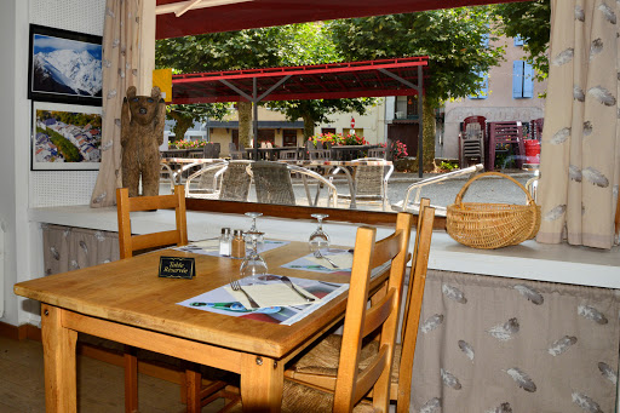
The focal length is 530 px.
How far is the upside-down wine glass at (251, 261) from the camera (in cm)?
177.2
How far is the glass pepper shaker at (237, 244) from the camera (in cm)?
217.0
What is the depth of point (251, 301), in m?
1.65
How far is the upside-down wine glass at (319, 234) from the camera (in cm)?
224.2
